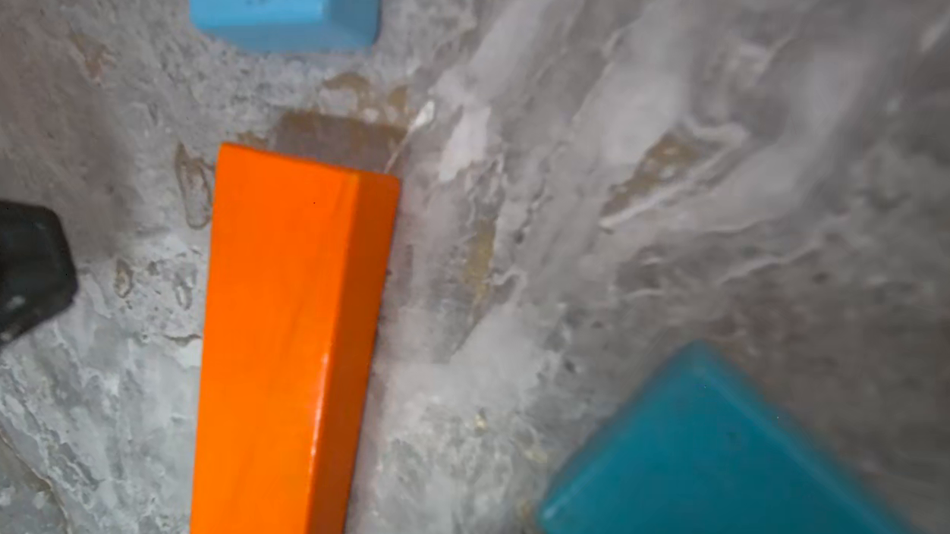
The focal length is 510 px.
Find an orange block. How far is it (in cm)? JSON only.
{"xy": [300, 216], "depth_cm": 7.9}
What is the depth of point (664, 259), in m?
0.071
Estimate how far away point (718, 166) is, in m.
0.066
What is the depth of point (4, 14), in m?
0.127
